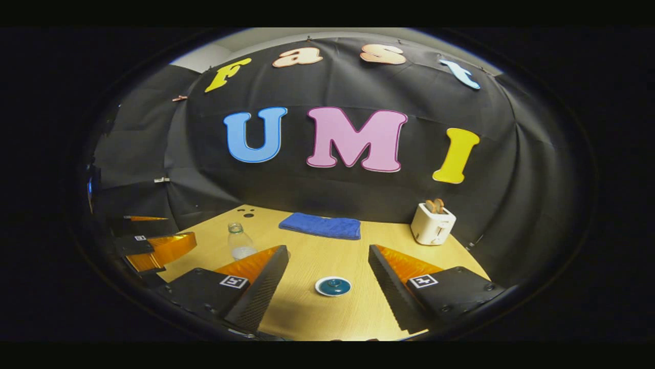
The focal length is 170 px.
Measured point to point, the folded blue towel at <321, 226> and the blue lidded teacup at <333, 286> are 39cm apart.
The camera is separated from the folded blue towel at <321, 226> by 73cm.
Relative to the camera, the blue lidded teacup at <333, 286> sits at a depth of 35cm.
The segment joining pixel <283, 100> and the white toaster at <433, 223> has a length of 82cm.
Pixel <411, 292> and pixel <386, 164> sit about 62cm from each other.
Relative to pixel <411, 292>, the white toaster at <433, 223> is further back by 46cm.
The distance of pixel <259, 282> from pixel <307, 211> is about 73cm.
